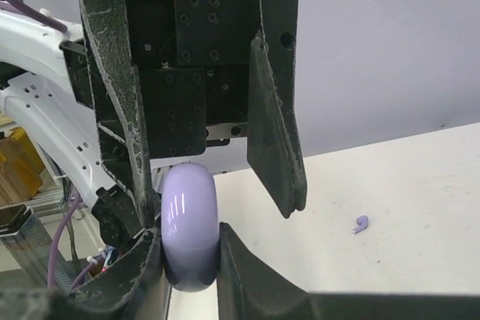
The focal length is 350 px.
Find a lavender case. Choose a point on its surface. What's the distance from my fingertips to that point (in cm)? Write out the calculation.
Where the fingertips would meet: pixel (192, 229), depth ≈ 14.9 cm
Lavender case: pixel (189, 205), depth ≈ 11.7 cm
Forward = object depth - fingertip depth = 11.7 - 14.9 = -3.2 cm
Right of the fingertips ≈ -0.1 cm
Down from the fingertips ≈ -1.2 cm
Straight-line distance = sqrt(forward^2 + right^2 + down^2) = sqrt((-3.2)^2 + (-0.1)^2 + (-1.2)^2) = 3.4 cm
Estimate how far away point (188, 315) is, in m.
0.440
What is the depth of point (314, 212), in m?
0.536
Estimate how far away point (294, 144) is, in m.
0.143
